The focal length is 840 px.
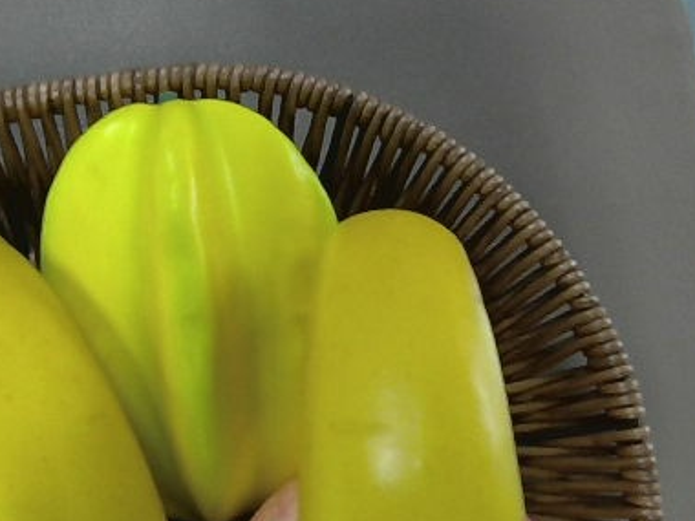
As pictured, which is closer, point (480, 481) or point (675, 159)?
point (480, 481)

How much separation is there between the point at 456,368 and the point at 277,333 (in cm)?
5.6

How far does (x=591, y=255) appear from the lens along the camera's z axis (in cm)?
26.4

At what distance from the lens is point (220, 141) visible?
188 millimetres

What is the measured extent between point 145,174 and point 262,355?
0.153ft

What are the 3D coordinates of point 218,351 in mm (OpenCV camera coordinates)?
(-27, 19, 176)

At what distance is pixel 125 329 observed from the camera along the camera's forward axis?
0.178m

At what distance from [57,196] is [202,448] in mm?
66

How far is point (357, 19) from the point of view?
0.273m

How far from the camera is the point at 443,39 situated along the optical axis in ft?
0.899

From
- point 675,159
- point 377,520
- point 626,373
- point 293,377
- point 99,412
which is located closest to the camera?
point 377,520

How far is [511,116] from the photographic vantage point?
0.271 m

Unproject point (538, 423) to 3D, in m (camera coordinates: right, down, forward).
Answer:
(0.052, 0.044, 0.229)

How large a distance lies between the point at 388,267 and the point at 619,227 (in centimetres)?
13.2

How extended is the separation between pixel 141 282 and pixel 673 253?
0.171 metres

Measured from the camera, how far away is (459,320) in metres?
0.150

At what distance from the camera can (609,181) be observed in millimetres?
269

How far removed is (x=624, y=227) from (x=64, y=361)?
0.177 m

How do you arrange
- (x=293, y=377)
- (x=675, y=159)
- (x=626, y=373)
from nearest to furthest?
(x=293, y=377) < (x=626, y=373) < (x=675, y=159)

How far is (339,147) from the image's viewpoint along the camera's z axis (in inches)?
8.96

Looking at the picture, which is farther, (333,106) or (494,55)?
(494,55)

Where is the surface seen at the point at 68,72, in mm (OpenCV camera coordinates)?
(-87, -59, 266)

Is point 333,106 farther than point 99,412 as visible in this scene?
Yes
